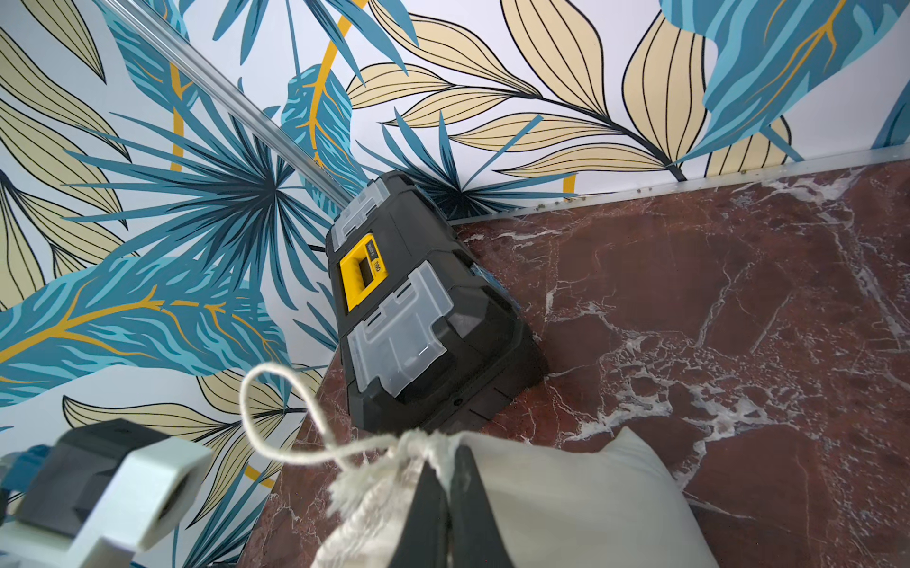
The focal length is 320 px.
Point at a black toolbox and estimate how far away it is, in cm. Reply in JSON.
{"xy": [441, 351], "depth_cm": 30.8}
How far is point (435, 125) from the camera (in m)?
0.525
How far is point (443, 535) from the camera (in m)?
0.065
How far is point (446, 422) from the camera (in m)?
0.361
